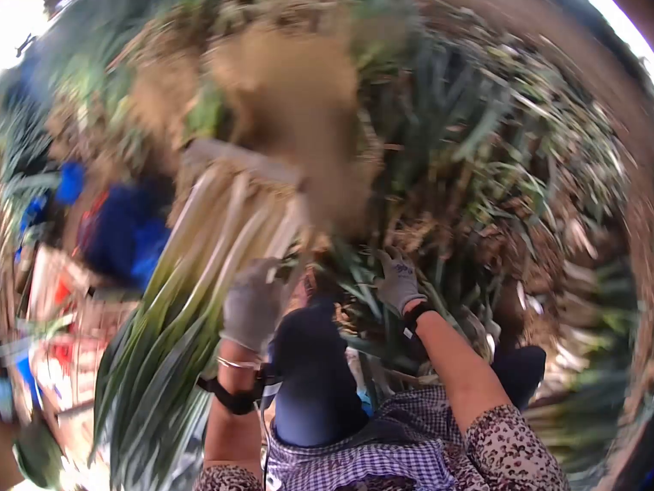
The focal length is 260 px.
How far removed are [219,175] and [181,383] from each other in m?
0.450

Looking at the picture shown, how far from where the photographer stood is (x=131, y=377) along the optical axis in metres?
0.362

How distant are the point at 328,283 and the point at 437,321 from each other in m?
0.419

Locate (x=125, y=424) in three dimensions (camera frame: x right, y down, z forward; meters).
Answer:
(-0.396, 0.359, 0.314)

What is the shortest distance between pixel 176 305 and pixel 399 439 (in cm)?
52.1

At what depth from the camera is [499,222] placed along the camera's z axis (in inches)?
31.79

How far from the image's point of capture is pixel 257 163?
21.01 inches

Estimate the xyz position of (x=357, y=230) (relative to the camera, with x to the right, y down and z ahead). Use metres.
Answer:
(0.079, -0.038, 0.686)

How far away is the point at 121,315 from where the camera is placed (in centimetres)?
62.5

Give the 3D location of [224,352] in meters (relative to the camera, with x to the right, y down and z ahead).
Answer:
(-0.122, 0.129, 0.282)

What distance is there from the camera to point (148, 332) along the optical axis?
424 millimetres

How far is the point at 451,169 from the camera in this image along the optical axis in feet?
2.380

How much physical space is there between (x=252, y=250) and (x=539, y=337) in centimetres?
109.5

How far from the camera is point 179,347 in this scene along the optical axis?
0.415 meters

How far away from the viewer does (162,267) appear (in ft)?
1.608

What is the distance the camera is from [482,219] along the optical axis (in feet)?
2.506

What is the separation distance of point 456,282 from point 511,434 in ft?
1.955
